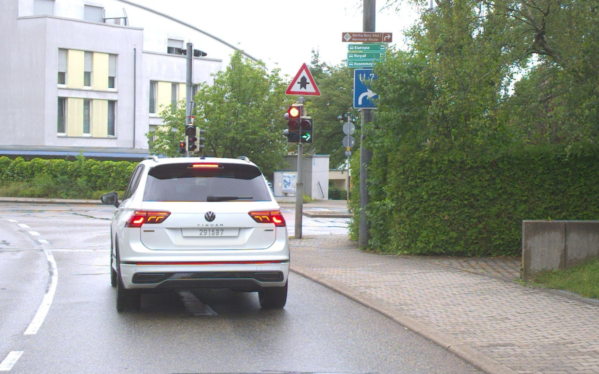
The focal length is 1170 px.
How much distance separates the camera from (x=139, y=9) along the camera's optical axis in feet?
244

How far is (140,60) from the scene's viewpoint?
7140 centimetres

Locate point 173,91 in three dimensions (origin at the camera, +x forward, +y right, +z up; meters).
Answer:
(74.02, -7.99, 6.03)

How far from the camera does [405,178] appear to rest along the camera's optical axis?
2035 centimetres

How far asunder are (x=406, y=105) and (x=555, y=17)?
131 inches

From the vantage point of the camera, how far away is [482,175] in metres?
19.7

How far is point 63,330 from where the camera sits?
11.2 metres

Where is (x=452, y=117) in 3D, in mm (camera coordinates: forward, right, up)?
(20736, 2725, 1233)

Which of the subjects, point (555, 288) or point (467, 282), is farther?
point (467, 282)

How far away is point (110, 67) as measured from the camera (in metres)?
69.4

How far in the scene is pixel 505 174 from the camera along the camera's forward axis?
19586 millimetres

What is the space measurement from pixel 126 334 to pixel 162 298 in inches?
46.0

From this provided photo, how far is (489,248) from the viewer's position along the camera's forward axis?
776 inches

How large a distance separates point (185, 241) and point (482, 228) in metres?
9.29

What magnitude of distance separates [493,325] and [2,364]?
470 centimetres

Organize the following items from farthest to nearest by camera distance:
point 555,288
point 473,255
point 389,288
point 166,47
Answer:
point 166,47, point 473,255, point 389,288, point 555,288

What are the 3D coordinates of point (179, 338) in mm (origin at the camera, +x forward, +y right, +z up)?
(10687, -1101, -1377)

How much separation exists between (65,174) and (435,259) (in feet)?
134

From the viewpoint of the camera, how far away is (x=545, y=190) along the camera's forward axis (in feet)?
63.6

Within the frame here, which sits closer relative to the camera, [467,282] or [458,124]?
[467,282]

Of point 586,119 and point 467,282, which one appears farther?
point 586,119

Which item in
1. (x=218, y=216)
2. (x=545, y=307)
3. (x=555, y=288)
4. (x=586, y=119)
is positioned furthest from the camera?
(x=586, y=119)

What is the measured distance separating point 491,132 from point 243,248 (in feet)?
33.5
